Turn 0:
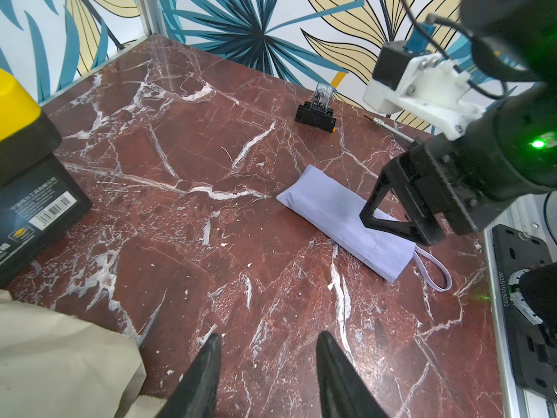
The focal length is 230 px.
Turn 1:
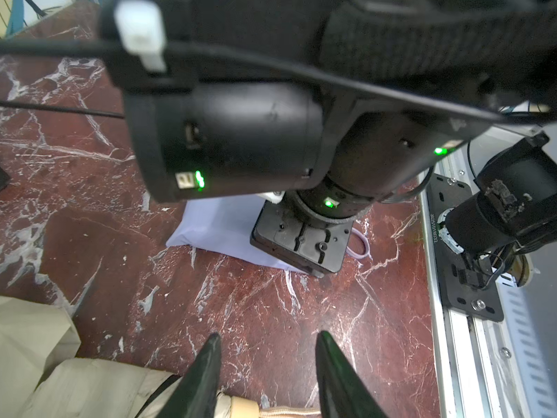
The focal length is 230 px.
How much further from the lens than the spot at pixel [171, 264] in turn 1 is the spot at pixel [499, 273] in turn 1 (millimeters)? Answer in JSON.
{"answer_mm": 41}
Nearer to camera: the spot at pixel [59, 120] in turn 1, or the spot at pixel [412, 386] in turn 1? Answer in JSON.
{"answer": "spot at pixel [412, 386] in turn 1"}
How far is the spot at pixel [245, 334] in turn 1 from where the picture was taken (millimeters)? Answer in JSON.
{"answer_mm": 232}
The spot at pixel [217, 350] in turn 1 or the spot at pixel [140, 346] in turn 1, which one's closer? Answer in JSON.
{"answer": "spot at pixel [217, 350] in turn 1"}
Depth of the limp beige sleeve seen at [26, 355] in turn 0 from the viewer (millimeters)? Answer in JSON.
{"answer_mm": 194}
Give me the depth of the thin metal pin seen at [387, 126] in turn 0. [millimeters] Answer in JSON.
{"answer_mm": 454}
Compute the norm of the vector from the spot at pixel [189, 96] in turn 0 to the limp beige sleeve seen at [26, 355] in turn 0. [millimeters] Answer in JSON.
{"answer_mm": 393}
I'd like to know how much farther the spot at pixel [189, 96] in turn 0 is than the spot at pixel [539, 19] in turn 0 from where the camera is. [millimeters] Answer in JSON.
{"answer_mm": 333}
